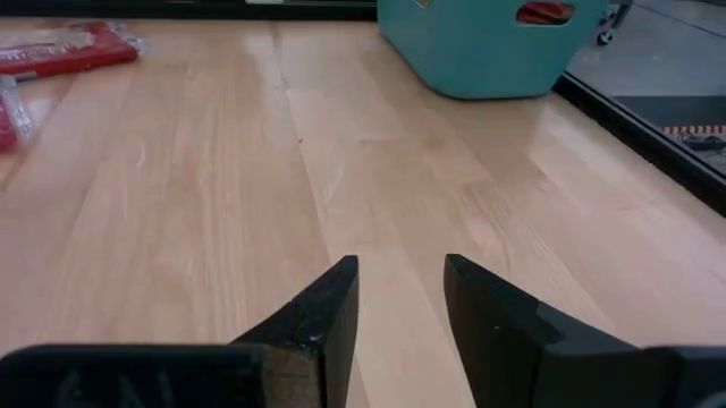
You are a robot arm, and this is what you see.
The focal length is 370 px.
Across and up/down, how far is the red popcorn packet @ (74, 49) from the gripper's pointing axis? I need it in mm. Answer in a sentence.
In the gripper's frame, pointing the fingers straight at the red popcorn packet @ (74, 49) calls for a shift of 292 millimeters to the left and 74 millimeters up.

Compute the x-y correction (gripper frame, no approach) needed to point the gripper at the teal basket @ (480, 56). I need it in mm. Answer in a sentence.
To center the teal basket @ (480, 56) on the tool axis, the gripper moves 94 millimeters to the right and 67 millimeters up.

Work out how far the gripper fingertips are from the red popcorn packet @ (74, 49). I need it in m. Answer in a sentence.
From the end effector fingertips to the red popcorn packet @ (74, 49) it is 0.413 meters.

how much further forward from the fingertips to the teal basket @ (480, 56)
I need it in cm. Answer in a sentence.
To be level with the teal basket @ (480, 56), the gripper must still advance 26.4 centimeters.

